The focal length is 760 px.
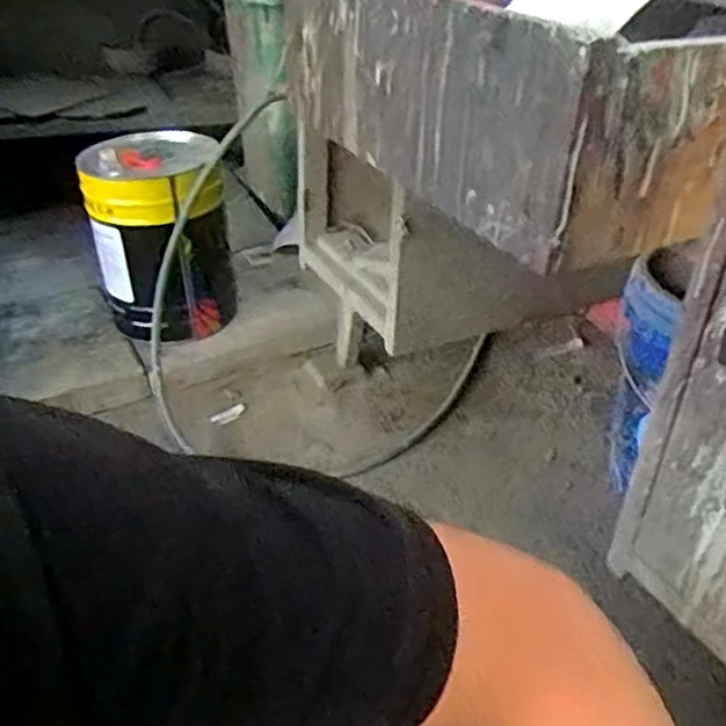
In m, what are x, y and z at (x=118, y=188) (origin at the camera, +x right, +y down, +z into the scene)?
(-0.434, -0.310, 1.342)

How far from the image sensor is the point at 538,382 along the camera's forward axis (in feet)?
4.96

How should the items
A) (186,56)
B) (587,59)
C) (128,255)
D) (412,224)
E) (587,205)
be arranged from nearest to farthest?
1. (587,59)
2. (587,205)
3. (412,224)
4. (128,255)
5. (186,56)

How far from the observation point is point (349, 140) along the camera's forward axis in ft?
2.72

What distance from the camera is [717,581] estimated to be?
0.73 m

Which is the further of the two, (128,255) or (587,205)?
(128,255)

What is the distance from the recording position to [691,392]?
2.312ft

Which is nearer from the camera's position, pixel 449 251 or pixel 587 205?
pixel 587 205

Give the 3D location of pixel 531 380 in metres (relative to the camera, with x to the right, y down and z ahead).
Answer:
(0.339, 0.036, 1.517)

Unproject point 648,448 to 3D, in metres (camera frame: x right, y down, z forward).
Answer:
(0.293, 0.087, 0.773)

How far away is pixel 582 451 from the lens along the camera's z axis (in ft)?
4.30

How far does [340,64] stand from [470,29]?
256mm

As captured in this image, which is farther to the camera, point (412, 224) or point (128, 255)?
point (128, 255)

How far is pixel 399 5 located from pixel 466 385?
0.95m

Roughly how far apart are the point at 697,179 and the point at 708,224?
0.06 meters

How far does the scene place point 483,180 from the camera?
24.76 inches

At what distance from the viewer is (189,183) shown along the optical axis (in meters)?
1.36

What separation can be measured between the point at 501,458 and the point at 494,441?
57mm

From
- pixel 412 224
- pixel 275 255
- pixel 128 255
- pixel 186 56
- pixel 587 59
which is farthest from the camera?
pixel 186 56

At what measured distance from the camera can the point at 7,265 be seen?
173.8 centimetres

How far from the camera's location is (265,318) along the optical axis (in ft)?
5.11

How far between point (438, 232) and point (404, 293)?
0.426 feet

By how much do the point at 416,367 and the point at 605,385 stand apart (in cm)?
36.8
